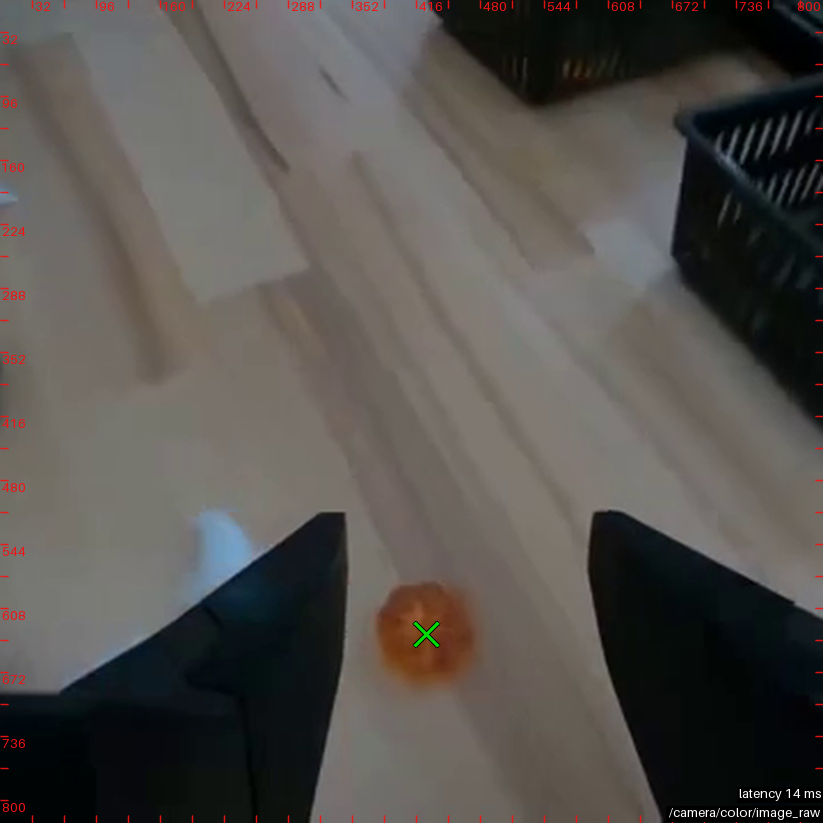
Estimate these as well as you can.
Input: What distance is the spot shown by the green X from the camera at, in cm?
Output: 17.9cm
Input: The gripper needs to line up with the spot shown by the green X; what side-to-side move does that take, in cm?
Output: left: 0.3cm
